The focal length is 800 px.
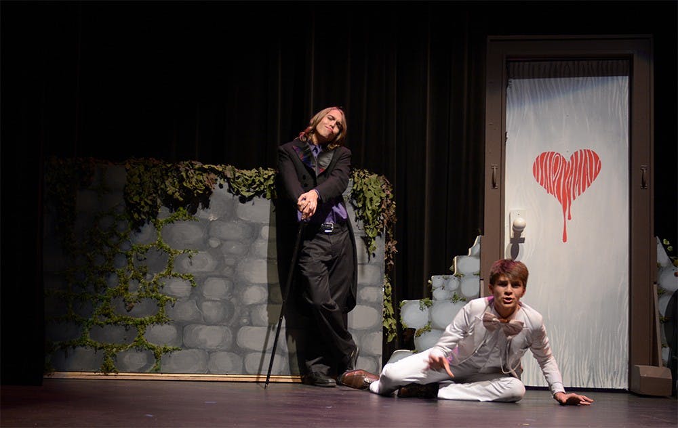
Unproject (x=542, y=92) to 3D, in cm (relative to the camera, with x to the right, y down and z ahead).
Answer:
(136, -81, 532)

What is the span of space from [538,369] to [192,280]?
7.55 feet

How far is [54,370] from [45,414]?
148 centimetres

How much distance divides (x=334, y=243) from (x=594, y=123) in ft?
6.47

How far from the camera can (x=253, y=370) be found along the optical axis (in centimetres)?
470

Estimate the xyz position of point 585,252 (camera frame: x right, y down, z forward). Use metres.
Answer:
(1.60, 0.25, 5.20)

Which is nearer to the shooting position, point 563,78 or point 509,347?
point 509,347

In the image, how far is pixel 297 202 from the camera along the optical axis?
445 cm

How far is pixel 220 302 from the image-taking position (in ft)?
15.5

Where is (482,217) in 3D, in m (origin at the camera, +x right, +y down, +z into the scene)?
(0.94, 0.02, 5.22)

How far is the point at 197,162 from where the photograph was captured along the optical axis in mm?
4754

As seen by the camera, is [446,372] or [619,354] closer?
[446,372]

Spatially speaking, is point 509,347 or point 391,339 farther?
point 391,339

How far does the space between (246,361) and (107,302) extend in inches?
34.4

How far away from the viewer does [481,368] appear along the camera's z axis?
4113 millimetres

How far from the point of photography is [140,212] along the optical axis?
4.70 meters

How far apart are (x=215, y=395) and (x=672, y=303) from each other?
9.45ft

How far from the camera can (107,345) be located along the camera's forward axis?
4586 millimetres

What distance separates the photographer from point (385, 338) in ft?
16.4

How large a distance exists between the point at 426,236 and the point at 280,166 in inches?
45.2

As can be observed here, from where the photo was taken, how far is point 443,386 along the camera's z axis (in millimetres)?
4156
